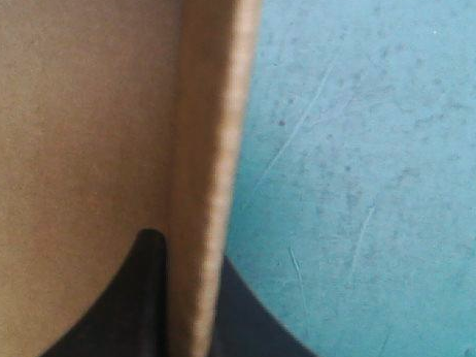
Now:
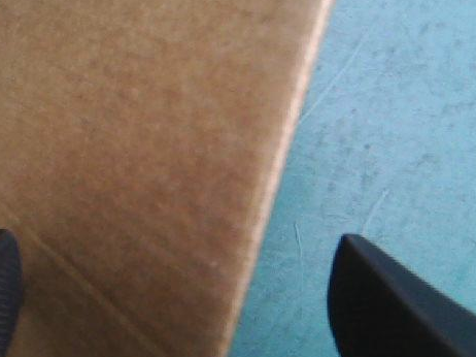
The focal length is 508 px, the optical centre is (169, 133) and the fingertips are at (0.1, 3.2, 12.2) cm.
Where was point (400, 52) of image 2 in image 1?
[365, 77]
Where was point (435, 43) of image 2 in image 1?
[397, 65]
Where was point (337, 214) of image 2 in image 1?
[329, 235]
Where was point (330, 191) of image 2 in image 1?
[318, 214]
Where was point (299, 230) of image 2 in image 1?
[294, 255]
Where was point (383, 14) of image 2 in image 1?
[344, 45]
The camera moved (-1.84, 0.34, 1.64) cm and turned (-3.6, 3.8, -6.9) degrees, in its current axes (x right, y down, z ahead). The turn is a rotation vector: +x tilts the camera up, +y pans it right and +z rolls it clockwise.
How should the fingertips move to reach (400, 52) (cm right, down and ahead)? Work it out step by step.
Same point in image 1: (365, 77)
Lens distortion: small
With the camera's turn undone = (365, 77) rotated by (3.6, -3.8, 6.9) degrees = (336, 68)
Shift in x = 336 - 400 = -64 px
Pixels from centre = 336 - 169 = 167 px
Depth = (focal length * move right - pixels from centre * move ahead) / shift = (508 * (-1.84) - 167 * 1.64) / (-64) = (-934.72 - 273.88) / (-64) = -1208.6 / (-64) = 18.9 cm
Right of the camera = (x - centre x) * depth / focal length = (400 - 169) * 18.9 / 508 = 8.6 cm
Down from the camera = (y - centre y) * depth / focal length = (52 - 133) * 18.9 / 508 = -3.0 cm
Offset = (right, down, depth) - fingertips = (8.6, -3.0, 18.9) - (0.1, 3.2, 12.2) = (8.5, -6.2, 6.7) cm
Would the fingertips close on that exact spot? no
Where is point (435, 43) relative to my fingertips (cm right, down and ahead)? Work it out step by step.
Same point in image 1: (397, 65)
Lens distortion: small
With the camera's turn undone = (397, 65) rotated by (3.6, -3.8, 6.9) degrees = (368, 60)
Shift in x = 368 - 435 = -67 px
Pixels from centre = 368 - 169 = 199 px
Depth = (focal length * move right - pixels from centre * move ahead) / shift = (508 * (-1.84) - 199 * 1.64) / (-67) = (-934.72 - 326.36) / (-67) = -1261.08 / (-67) = 18.8 cm
Right of the camera = (x - centre x) * depth / focal length = (435 - 169) * 18.8 / 508 = 9.8 cm
Down from the camera = (y - centre y) * depth / focal length = (43 - 133) * 18.8 / 508 = -3.3 cm
Offset = (right, down, depth) - fingertips = (9.8, -3.3, 18.8) - (0.1, 3.2, 12.2) = (9.7, -6.5, 6.6) cm
Would the fingertips close on that exact spot? no
